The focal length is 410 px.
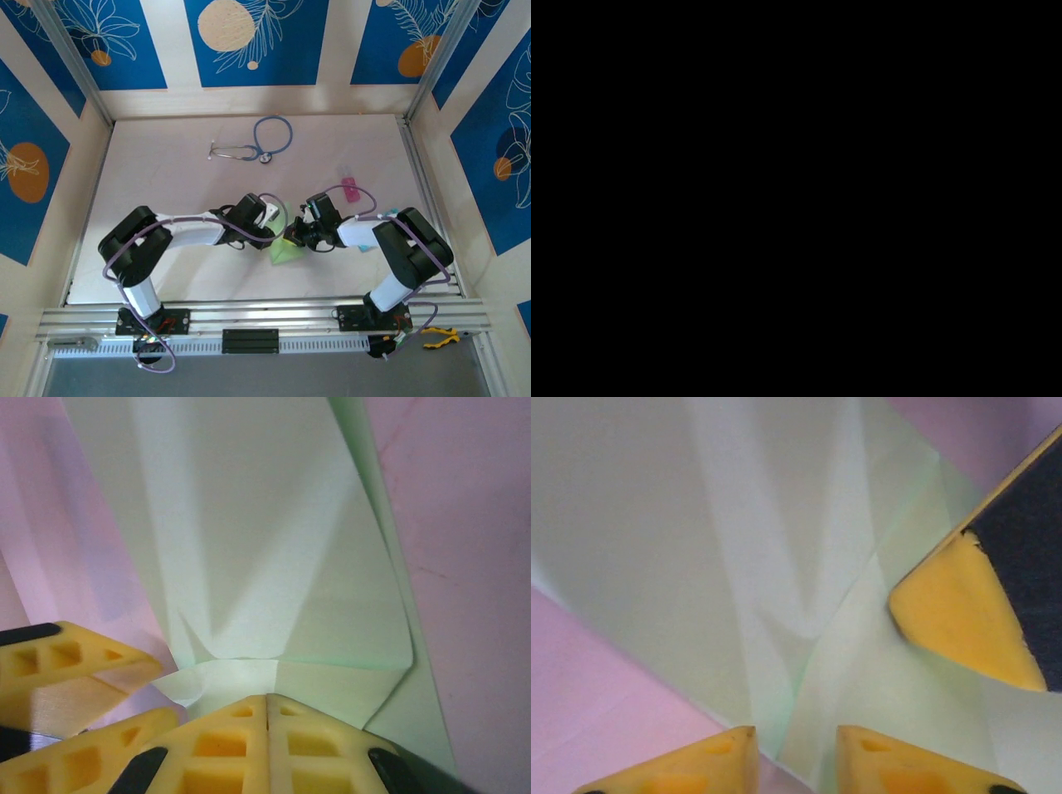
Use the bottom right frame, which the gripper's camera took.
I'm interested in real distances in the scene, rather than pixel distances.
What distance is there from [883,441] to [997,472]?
0.129ft

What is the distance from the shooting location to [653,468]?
10.0 cm

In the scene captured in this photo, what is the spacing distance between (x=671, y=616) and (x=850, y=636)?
47mm

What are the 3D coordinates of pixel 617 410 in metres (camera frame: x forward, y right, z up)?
(0.098, -0.043, 0.045)

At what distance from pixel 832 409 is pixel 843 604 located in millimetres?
55

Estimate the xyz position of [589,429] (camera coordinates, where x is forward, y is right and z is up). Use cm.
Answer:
(9.6, -4.9, 4.0)

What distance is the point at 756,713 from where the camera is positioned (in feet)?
0.336

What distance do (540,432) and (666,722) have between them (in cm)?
7.4

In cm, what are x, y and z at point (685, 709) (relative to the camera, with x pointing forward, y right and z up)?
(9.8, -2.7, -2.7)

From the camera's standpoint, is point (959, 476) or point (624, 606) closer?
point (624, 606)

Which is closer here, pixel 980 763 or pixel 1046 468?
pixel 1046 468

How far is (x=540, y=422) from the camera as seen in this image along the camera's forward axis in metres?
0.093

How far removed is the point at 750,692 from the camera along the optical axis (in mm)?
102

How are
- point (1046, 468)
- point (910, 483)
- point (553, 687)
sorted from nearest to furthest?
1. point (1046, 468)
2. point (553, 687)
3. point (910, 483)

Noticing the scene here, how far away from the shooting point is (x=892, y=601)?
109 mm

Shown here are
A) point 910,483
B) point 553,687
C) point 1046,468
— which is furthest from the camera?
point 910,483

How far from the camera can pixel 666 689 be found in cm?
9.7

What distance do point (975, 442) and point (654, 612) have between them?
4.22 inches

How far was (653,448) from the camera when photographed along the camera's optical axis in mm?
100

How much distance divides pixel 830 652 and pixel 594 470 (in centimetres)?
7.4

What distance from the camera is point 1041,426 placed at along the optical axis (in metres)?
0.134

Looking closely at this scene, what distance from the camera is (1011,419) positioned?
0.131m

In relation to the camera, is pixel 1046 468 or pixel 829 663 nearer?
pixel 1046 468
